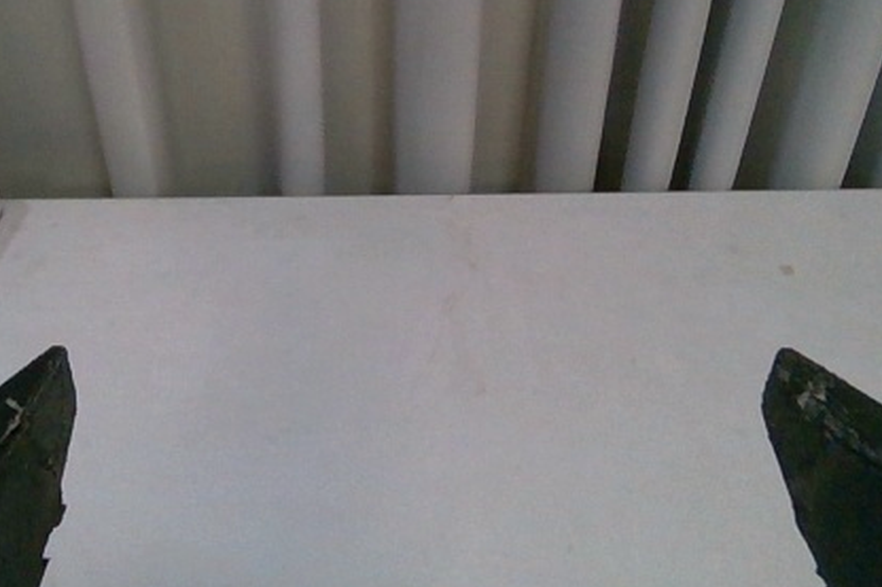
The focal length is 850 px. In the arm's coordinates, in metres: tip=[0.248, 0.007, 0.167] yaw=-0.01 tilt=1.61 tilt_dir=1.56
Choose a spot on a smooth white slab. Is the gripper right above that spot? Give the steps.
Smooth white slab: at (397, 435)
Spot straight below the gripper: below the image
Error right in the image: about 0.015 m
Error up in the image: about 0.225 m
Image right, in the arm's axes = (cos(yaw), sin(yaw)) = (cos(-0.01), sin(-0.01)) = (1.000, -0.010)
Image up, in the arm's axes = (-sin(yaw), cos(yaw)) = (0.010, 1.000)
Move = error right * image right + error up * image up = 0.015 * (1.000, -0.010) + 0.225 * (0.010, 1.000) = (0.017, 0.225) m
Target = tip + move = (0.248, 0.007) + (0.017, 0.225) = (0.265, 0.232) m
Distance to move = sqrt(0.017^2 + 0.225^2) = 0.226 m
Lined up (within 0.02 m)? 0.226 >= 0.02, so no
